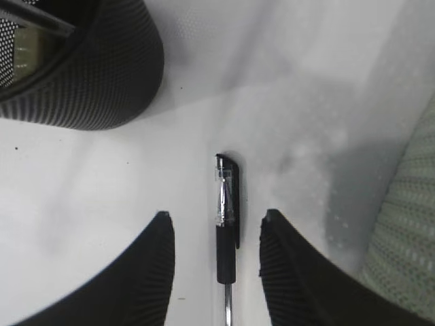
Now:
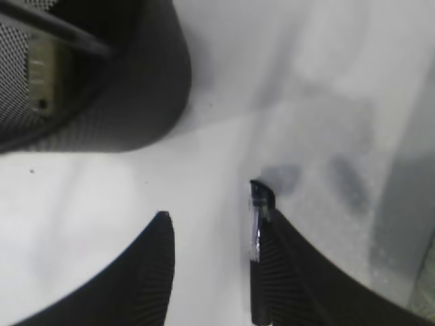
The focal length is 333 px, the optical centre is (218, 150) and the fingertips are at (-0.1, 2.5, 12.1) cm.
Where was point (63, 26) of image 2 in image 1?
[45, 16]
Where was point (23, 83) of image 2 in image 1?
[9, 68]
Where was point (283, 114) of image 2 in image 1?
[248, 95]
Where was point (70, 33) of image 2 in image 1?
[51, 23]
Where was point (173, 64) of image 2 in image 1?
[141, 45]
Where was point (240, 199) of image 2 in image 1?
[207, 170]
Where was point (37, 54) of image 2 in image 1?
[23, 42]
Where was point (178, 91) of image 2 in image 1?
[149, 71]
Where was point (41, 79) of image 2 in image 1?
[25, 64]
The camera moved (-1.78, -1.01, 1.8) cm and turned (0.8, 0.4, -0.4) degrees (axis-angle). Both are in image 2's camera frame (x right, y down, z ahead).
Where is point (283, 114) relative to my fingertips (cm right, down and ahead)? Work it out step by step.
Same point in image 1: (248, 95)
Lens distortion: small
Without the rotation = (248, 95) rotated by (-0.8, -0.4, 0.4) degrees = (246, 100)
Parallax in x = 246 - 283 = -37 px
Pixels from centre = 246 - 218 = 28 px
Depth = (focal length × move right - pixels from centre × move ahead) / parallax = (333 × (-1.78) - 28 × 1.8) / (-37) = (-592.74 - 50.4) / (-37) = -643.14 / (-37) = 17.4 cm
Right of the camera = (x - centre x) × depth / focal length = (283 - 218) × 17.4 / 333 = 3.4 cm
Down from the camera = (y - centre y) × depth / focal length = (114 - 150) × 17.4 / 333 = -1.9 cm
From the fingertips = (right, down, depth) - fingertips = (3.4, -1.9, 17.4) - (-0.1, 2.5, 12.1) = (3.5, -4.4, 5.3) cm
Is that point where the fingertips would close? no
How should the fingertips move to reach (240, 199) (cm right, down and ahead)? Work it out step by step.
Same point in image 1: (207, 170)
Lens distortion: small
Without the rotation = (207, 170) rotated by (-0.8, -0.4, 0.4) degrees = (205, 175)
Parallax in x = 205 - 240 = -35 px
Pixels from centre = 205 - 218 = -13 px
Depth = (focal length × move right - pixels from centre × move ahead) / parallax = (333 × (-1.78) - (-13) × 1.8) / (-35) = (-592.74 - (-23.4)) / (-35) = -569.34 / (-35) = 16.3 cm
Right of the camera = (x - centre x) × depth / focal length = (240 - 218) × 16.3 / 333 = 1.1 cm
Down from the camera = (y - centre y) × depth / focal length = (199 - 150) × 16.3 / 333 = 2.4 cm
From the fingertips = (right, down, depth) - fingertips = (1.1, 2.4, 16.3) - (-0.1, 2.5, 12.1) = (1.2, -0.1, 4.2) cm
Is that point where the fingertips would close? no
